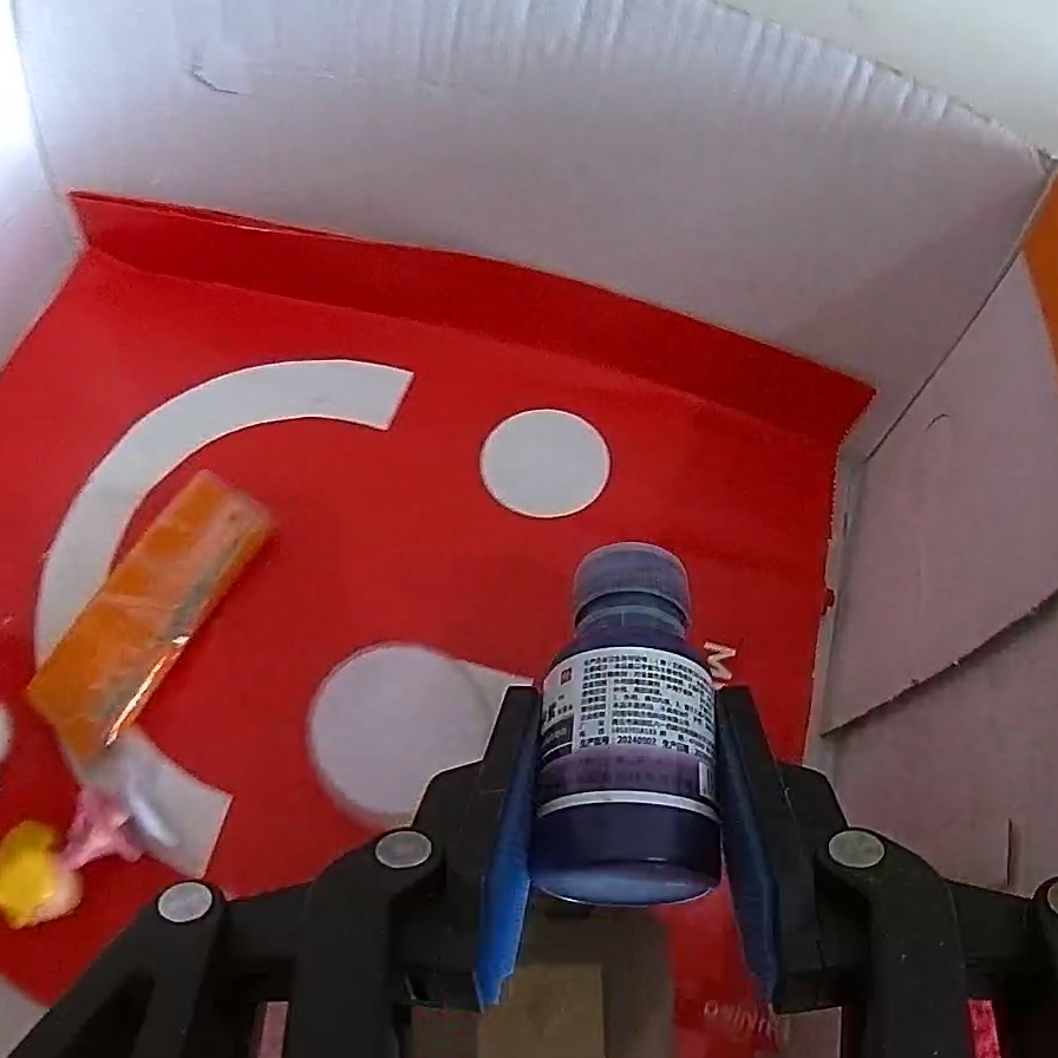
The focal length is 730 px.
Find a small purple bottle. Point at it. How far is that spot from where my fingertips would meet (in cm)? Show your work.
Where the fingertips would meet: pixel (628, 726), depth ≈ 12.9 cm
Small purple bottle: pixel (625, 829), depth ≈ 9.2 cm
Forward = object depth − fingertip depth = 9.2 − 12.9 = -3.7 cm
Right of the fingertips ≈ -0.1 cm
Down from the fingertips ≈ 0.4 cm
Distance = √(forward² + right² + down²) = √((-3.7)² + (-0.1)² + 0.4²) = 3.7 cm
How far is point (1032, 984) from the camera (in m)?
0.06
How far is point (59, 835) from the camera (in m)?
0.11
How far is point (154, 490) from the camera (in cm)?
15.9
